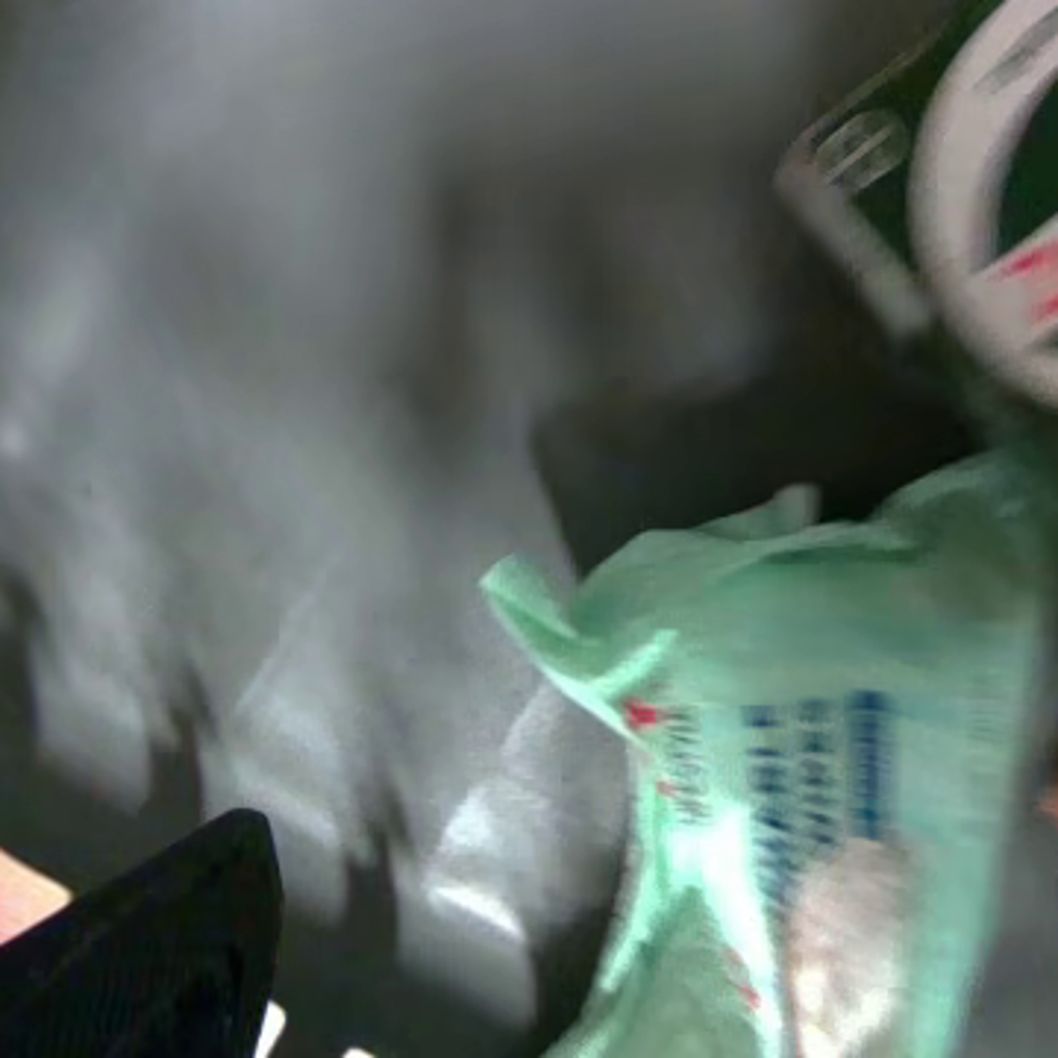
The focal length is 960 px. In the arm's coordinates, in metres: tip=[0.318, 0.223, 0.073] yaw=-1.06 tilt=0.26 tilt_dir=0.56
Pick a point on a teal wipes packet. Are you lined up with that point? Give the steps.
Teal wipes packet: at (809, 659)
Where the gripper would land: (657, 780)
Error right in the picture ≈ 0.018 m
Error up in the picture ≈ 0.015 m
Picture right, in the arm's axes = (cos(yaw), sin(yaw)) = (cos(-1.06), sin(-1.06)) = (0.489, -0.872)
Picture up, in the arm's axes = (-sin(yaw), cos(yaw)) = (0.872, 0.489)
Move = error right · picture right + error up · picture up = 0.018 · (0.489, -0.872) + 0.015 · (0.872, 0.489) = (0.022, -0.008) m
Goal = tip + move = (0.318, 0.223) + (0.022, -0.008) = (0.340, 0.215) m
Length of the move = √(0.022² + (-0.008)²) = 0.023 m
Lined up (within 0.02 m)? 0.023 ≥ 0.02, so no
